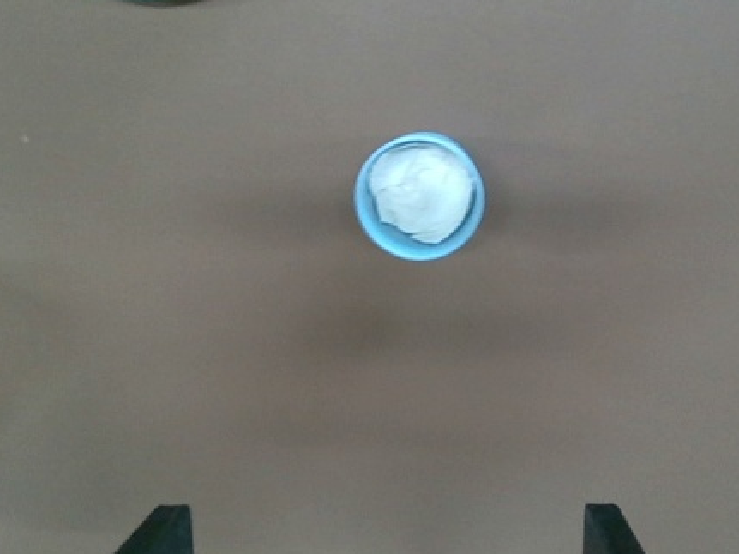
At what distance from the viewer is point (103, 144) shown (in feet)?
1.751

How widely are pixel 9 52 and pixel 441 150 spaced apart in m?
0.339

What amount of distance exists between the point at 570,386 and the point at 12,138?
48.9 centimetres

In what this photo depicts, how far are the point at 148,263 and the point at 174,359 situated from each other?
86 millimetres

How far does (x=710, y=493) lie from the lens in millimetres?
559

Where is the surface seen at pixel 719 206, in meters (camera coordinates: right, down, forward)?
(0.267, -0.054, 0.483)

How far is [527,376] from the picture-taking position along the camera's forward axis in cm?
54.8

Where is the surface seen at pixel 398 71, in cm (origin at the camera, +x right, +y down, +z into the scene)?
(2.2, -15.1, 48.6)

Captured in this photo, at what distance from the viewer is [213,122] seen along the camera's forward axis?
1.695 ft

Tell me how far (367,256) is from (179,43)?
0.693 feet

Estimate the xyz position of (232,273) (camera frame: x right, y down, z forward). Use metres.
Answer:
(-0.110, -0.003, 0.554)

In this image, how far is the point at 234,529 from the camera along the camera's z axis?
0.635m

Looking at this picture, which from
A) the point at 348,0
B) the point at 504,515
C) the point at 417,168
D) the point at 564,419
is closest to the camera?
the point at 417,168

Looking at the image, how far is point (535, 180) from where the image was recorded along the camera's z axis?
0.497 metres

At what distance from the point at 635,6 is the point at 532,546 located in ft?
1.526

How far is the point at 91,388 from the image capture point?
1.988 ft

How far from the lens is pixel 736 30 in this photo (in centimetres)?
44.4

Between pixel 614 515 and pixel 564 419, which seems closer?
pixel 614 515

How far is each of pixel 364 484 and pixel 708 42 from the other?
45.7 centimetres

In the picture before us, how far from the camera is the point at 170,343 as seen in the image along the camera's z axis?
1.909 feet

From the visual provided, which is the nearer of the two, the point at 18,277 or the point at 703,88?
the point at 703,88

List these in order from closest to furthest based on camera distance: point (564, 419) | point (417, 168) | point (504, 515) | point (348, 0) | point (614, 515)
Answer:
point (614, 515)
point (417, 168)
point (348, 0)
point (564, 419)
point (504, 515)

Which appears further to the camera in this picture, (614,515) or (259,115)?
(259,115)
